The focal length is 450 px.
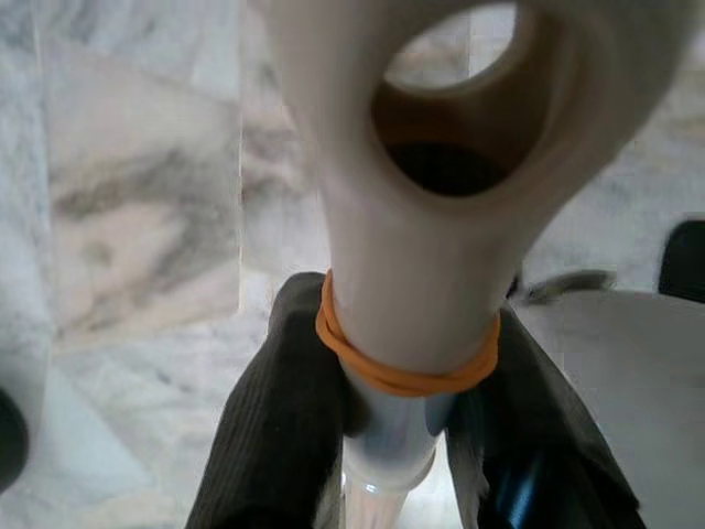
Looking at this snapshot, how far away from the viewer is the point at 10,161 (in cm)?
73.0

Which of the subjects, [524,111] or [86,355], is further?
[86,355]

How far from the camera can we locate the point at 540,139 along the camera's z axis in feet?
0.20

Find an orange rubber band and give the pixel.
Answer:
(401, 369)

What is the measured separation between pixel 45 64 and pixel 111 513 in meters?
0.77

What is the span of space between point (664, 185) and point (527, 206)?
0.63 metres

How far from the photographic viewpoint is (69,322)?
2.454 feet

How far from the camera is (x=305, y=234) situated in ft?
2.15

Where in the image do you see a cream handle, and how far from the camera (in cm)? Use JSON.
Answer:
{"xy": [440, 222], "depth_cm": 5.7}

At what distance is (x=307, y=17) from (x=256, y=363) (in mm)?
47

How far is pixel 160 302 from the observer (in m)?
0.71

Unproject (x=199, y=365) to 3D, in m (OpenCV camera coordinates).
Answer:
(-0.249, 0.168, 0.711)

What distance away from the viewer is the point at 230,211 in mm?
669

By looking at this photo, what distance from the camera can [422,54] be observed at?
596 millimetres

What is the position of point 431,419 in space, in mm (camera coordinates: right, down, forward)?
(12, 26, 73)

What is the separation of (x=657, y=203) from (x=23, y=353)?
101.5 centimetres

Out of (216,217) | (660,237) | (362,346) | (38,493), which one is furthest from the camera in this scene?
(38,493)

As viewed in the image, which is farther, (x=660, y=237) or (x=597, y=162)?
(x=660, y=237)

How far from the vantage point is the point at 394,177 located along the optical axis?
0.06 metres
